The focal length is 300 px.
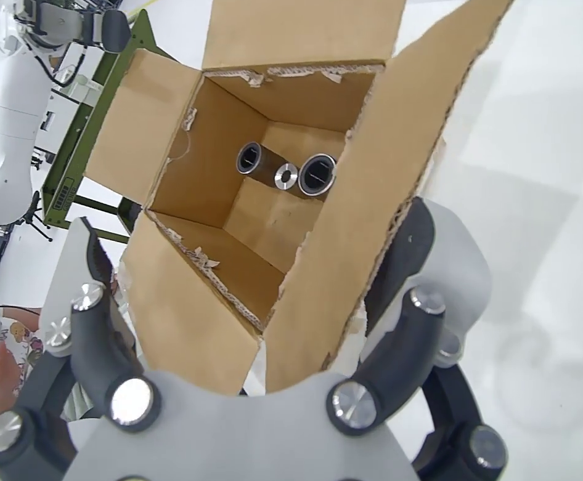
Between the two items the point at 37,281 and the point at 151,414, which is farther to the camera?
the point at 37,281

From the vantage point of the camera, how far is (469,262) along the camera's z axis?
3.30 inches

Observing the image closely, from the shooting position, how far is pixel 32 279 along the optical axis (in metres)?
3.163

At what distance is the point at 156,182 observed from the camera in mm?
415

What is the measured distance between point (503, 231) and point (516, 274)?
39 mm

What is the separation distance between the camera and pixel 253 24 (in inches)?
11.79

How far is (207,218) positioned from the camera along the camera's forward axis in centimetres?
49.8

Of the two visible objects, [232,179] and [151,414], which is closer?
[151,414]

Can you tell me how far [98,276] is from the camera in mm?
86

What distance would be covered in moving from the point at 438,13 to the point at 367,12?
22.5 cm

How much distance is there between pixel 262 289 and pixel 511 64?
0.355 metres

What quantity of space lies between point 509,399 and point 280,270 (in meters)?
0.274

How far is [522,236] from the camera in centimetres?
28.1

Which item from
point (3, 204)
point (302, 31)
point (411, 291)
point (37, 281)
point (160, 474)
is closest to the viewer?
point (160, 474)

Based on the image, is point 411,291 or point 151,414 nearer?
point 151,414

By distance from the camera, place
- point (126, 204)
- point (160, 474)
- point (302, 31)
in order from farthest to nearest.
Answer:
point (126, 204) → point (302, 31) → point (160, 474)

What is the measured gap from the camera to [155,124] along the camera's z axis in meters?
0.402

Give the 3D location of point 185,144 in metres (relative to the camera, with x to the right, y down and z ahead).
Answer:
(-0.166, -0.146, 0.419)

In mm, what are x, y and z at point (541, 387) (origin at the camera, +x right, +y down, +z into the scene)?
(201, 119, 258)

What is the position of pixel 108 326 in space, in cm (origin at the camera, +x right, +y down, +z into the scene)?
(-4.7, 2.2, 7.2)

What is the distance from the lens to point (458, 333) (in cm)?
8.5

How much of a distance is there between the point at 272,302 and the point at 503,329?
0.681 feet

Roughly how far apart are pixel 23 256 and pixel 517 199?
16.705 ft
